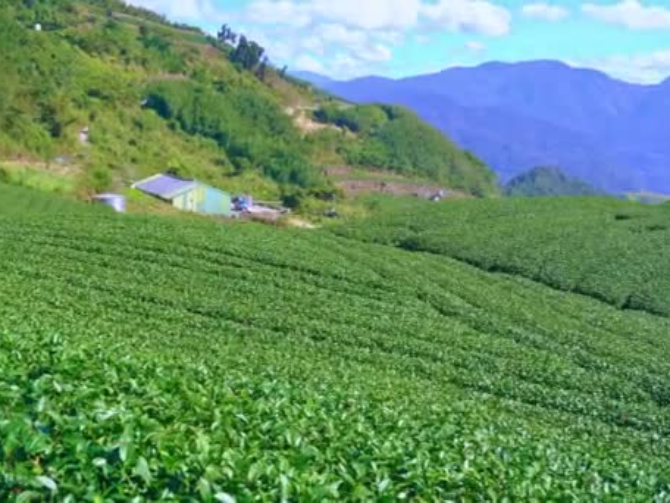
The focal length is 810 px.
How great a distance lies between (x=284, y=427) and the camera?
6.73 meters

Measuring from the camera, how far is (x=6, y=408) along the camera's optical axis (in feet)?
17.4

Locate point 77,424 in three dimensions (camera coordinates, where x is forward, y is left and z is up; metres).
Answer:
(5.17, 1.67, -1.12)

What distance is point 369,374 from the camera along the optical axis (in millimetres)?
19524

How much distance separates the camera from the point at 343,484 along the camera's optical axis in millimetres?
5480

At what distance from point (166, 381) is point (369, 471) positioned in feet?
8.85

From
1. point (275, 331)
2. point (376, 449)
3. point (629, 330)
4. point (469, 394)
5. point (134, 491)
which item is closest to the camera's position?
point (134, 491)

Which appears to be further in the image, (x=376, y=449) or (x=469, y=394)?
(x=469, y=394)

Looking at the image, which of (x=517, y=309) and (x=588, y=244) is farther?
(x=588, y=244)

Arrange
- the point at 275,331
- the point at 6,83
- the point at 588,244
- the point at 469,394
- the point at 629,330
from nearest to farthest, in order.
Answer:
the point at 469,394
the point at 275,331
the point at 629,330
the point at 588,244
the point at 6,83

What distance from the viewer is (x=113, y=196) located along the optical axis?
59865 millimetres

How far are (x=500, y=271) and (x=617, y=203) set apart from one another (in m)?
18.2

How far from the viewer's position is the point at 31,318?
17.8 meters

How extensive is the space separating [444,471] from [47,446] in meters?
2.99

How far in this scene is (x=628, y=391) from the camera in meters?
22.1

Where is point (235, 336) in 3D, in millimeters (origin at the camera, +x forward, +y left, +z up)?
(22494, 2772, -2360)

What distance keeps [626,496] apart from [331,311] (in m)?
18.6

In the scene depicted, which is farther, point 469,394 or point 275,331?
point 275,331

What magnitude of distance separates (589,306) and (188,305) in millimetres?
16649

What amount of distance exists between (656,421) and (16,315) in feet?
50.3

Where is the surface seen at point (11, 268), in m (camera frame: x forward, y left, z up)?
(26.31, 10.71, -0.56)

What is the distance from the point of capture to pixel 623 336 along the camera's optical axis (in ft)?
93.9

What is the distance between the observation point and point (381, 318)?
86.3 ft
